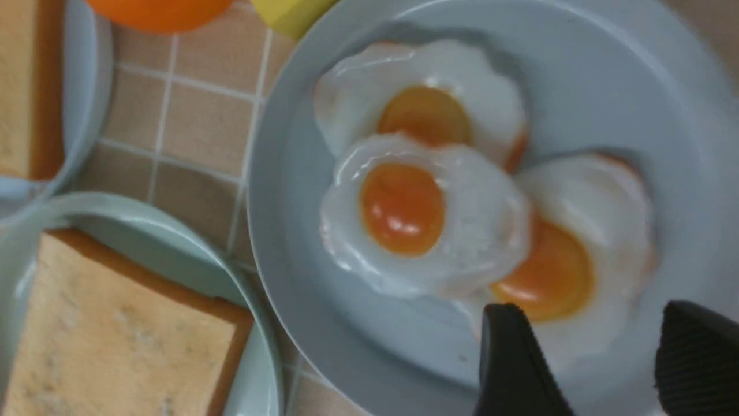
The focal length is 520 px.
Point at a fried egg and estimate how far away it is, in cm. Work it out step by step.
Position in the image: (427, 210)
Edges: (322, 200), (529, 240)
Size in the image = √((529 − 322)² + (240 − 200)²) = 211 px
Physical size ≈ 8.7 cm
Distance = focal length × physical size ÷ size in the image = 520 × 8.7 ÷ 211 = 21.4 cm
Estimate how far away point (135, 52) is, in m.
0.258
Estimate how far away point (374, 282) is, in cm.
22.6
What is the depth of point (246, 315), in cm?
23.8
